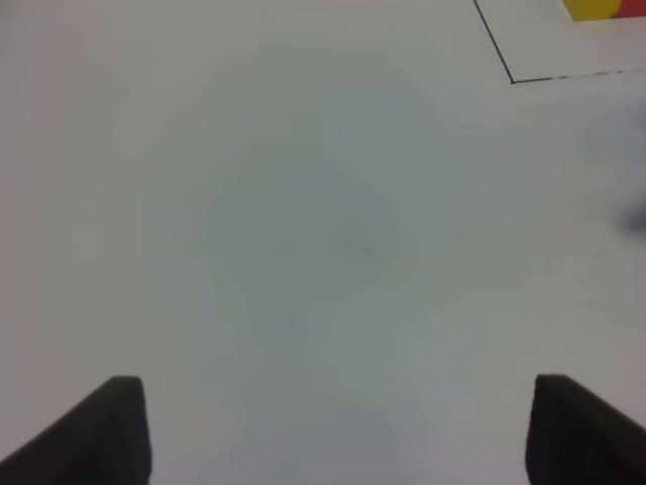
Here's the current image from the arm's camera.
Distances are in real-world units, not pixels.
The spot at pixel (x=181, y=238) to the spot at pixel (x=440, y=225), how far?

about 18.2 cm

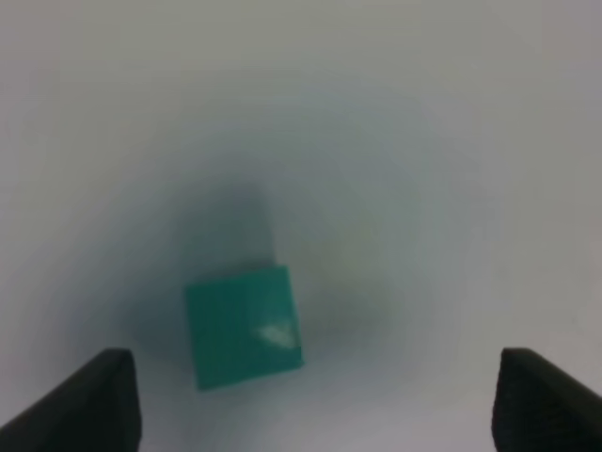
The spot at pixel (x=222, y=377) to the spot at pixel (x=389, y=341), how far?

about 8.2 cm

